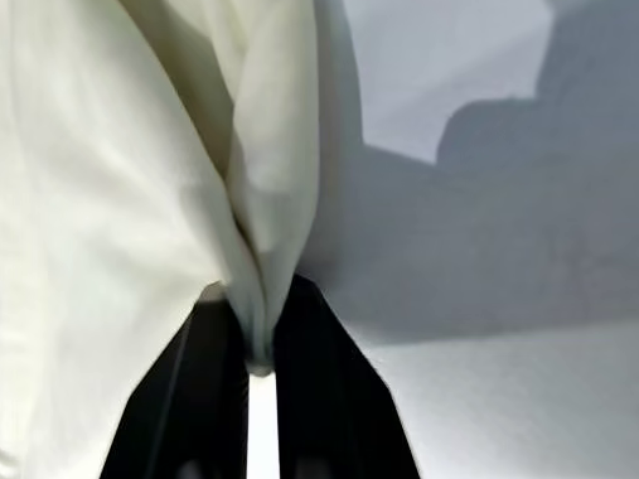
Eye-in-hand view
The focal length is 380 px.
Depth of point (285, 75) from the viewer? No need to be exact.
About 7 centimeters.
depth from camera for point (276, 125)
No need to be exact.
About 7 centimeters.
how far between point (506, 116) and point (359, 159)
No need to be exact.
About 3 centimeters.
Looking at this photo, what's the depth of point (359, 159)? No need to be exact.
About 9 centimeters.
